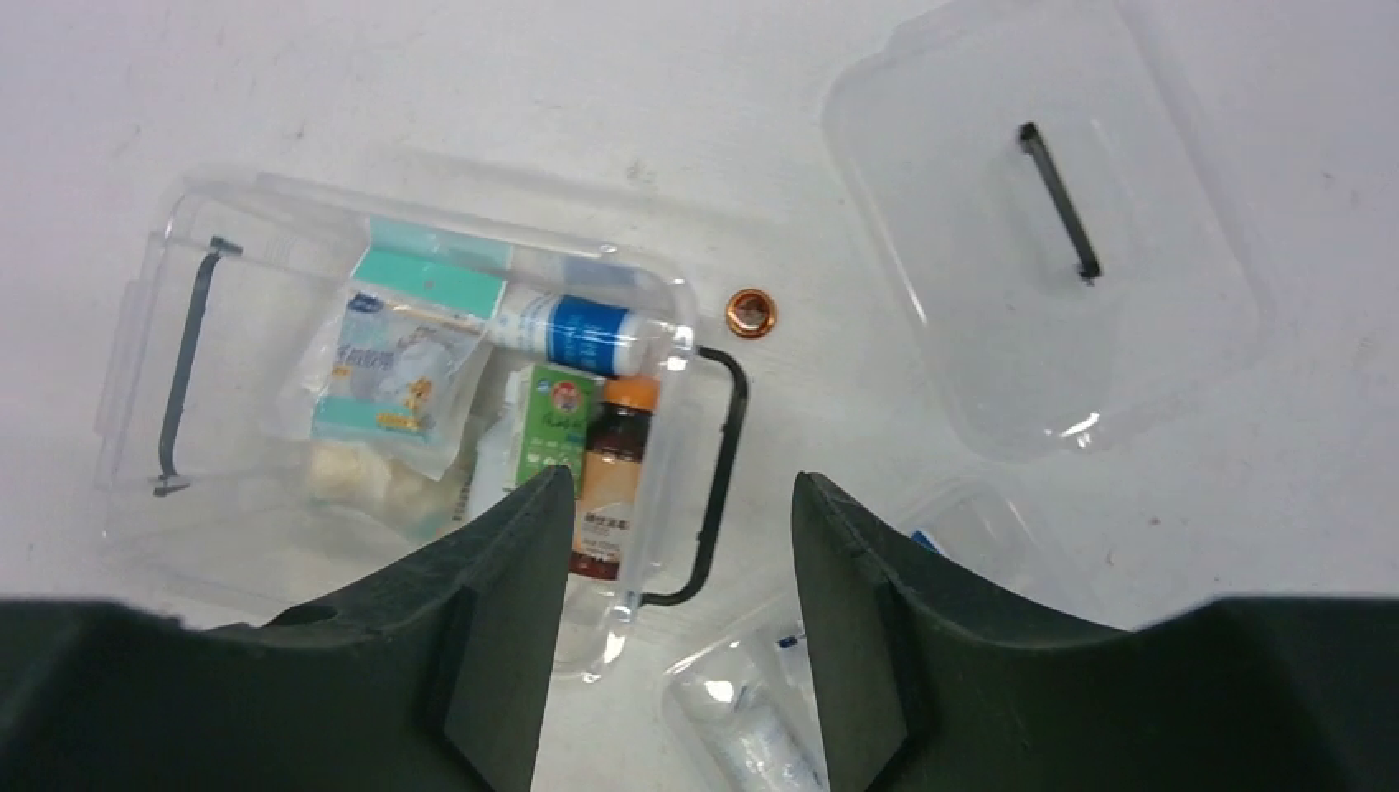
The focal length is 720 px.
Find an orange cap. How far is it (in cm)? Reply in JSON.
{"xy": [634, 391], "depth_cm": 35.0}
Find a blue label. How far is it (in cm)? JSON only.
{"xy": [584, 325], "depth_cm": 32.6}
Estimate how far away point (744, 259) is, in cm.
38.2
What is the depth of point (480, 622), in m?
0.083
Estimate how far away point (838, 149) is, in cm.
38.0
